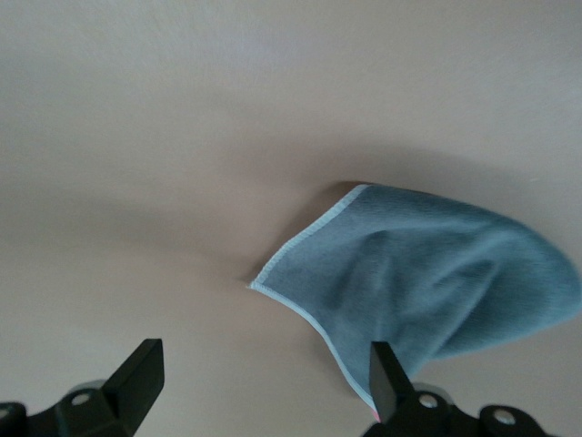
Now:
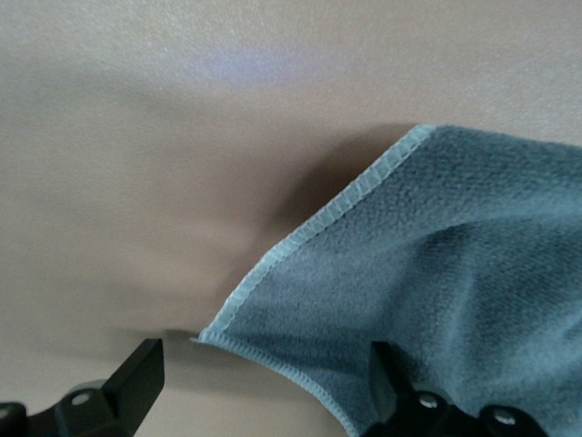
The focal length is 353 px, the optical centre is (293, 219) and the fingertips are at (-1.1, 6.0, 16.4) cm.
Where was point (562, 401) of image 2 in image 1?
[435, 321]
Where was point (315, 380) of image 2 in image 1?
[309, 312]
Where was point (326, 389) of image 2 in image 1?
[314, 317]
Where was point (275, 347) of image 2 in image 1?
[288, 293]
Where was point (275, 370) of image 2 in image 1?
[288, 306]
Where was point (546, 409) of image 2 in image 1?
[427, 325]
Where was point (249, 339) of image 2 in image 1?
[275, 288]
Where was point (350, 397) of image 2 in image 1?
[326, 321]
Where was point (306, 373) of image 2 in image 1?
[304, 308]
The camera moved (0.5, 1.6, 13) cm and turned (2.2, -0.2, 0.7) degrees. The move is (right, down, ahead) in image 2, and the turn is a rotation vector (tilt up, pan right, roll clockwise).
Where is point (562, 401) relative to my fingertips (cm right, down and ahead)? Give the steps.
Same point in image 1: (435, 321)
Lens distortion: small
Corrected for the turn = (435, 321) rotated by (-2.2, 0.2, -0.7) degrees = (439, 334)
Disparity in x = 439 - 562 = -123 px
Pixels from centre = 439 - 293 = 146 px
Depth = (focal length * move right - pixels from centre * move ahead) / disparity = (353 * 0.5 - 146 * 13) / (-123) = (176.5 - 1898) / (-123) = -1721.5 / (-123) = 14.0 cm
Right of the camera ~ 10.8 cm
Down from the camera ~ 7.3 cm
From the fingertips = (right, down, depth) - fingertips = (10.8, 7.3, 14.0) - (-1.1, 6.0, 16.4) = (11.9, 1.3, -2.4) cm
Between the fingers? no
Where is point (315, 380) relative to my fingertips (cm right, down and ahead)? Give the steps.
Same point in image 1: (309, 312)
Lens distortion: small
Corrected for the turn = (309, 312) rotated by (-2.2, 0.2, -0.7) degrees = (312, 326)
Disparity in y = 326 - 380 = -54 px
Pixels from centre = 326 - 219 = 107 px
Depth = (focal length * move down - pixels from centre * move ahead) / disparity = (353 * 1.6 - 107 * 13) / (-54) = (564.8 - 1391) / (-54) = -826.2 / (-54) = 15.3 cm
Right of the camera = (x - centre x) * depth / focal length = (315 - 293) * 15.3 / 353 = 1.0 cm
Down from the camera = (y - centre y) * depth / focal length = (380 - 219) * 15.3 / 353 = 7.0 cm
From the fingertips = (right, down, depth) - fingertips = (1.0, 7.0, 15.3) - (-1.1, 6.0, 16.4) = (2.1, 1.0, -1.1) cm
Between the fingers? maybe
